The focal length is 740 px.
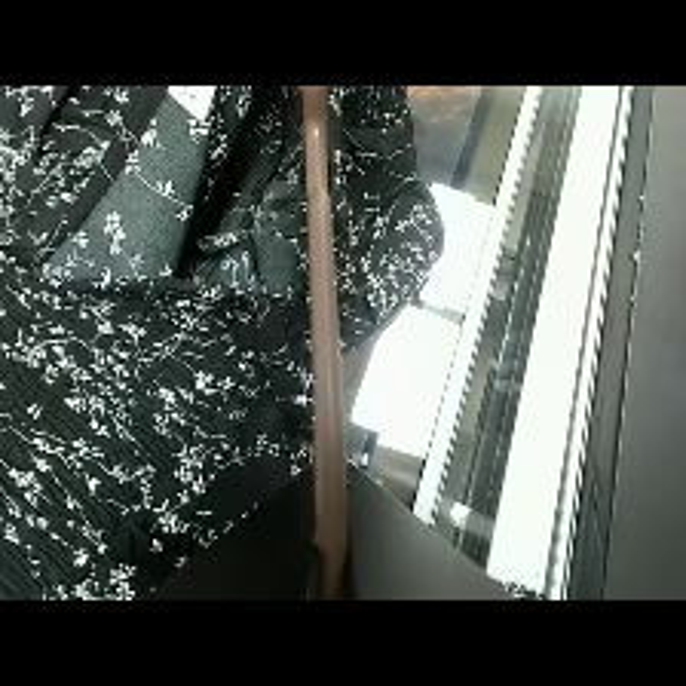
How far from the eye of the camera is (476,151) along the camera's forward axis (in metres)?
0.51

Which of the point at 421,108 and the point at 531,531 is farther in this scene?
the point at 421,108

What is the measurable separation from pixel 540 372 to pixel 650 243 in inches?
4.57

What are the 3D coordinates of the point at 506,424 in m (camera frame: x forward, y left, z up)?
(0.399, -0.101, -0.037)

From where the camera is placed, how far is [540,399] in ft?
1.34

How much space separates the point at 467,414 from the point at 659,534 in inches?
4.31

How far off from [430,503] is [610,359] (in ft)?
0.47

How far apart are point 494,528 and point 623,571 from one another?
62 millimetres

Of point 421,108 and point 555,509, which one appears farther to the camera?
point 421,108

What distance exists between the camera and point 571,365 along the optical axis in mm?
424

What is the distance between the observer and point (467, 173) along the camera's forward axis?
1.616ft

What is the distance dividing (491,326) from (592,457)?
0.307ft

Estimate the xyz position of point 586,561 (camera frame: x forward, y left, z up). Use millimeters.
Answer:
(357, -129, -100)

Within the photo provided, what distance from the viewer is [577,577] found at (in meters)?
0.35

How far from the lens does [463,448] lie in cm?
38.8

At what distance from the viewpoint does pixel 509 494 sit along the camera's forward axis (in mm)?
378

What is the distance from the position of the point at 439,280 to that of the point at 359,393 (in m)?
0.10

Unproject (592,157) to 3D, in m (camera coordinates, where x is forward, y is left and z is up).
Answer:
(0.516, -0.191, 0.139)

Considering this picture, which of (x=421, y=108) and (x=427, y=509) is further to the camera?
(x=421, y=108)

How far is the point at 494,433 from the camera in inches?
15.55

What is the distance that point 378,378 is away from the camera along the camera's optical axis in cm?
39.8
